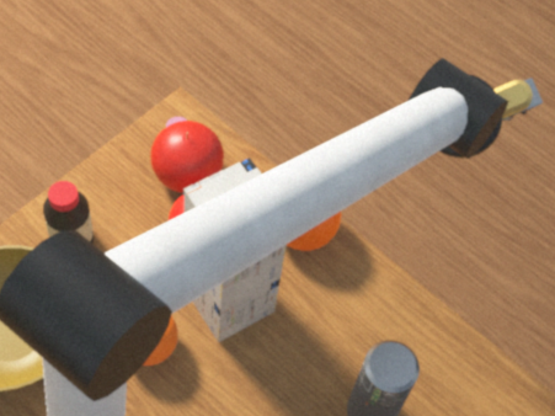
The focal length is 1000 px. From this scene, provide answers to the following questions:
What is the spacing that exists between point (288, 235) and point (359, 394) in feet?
1.407

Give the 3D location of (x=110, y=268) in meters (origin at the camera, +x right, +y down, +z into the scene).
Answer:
(-0.081, 0.029, 0.488)

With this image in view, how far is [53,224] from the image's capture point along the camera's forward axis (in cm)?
107.0

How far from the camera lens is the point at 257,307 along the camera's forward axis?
1.073m

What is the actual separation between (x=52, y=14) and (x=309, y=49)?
1.819 ft

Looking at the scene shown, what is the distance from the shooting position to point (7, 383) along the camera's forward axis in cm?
103.2

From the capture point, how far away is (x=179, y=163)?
112.3 cm

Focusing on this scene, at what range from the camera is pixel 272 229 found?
0.582m

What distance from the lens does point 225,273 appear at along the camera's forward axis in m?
0.555

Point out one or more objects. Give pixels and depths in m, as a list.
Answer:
- bottle (67,211): 1.060 m
- can (382,387): 0.939 m

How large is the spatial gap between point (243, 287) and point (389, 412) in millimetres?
190

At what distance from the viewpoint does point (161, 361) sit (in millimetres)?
1053

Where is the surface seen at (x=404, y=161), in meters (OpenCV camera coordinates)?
(0.089, -0.033, 0.703)

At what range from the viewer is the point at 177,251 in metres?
0.525

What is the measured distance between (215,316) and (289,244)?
0.129m
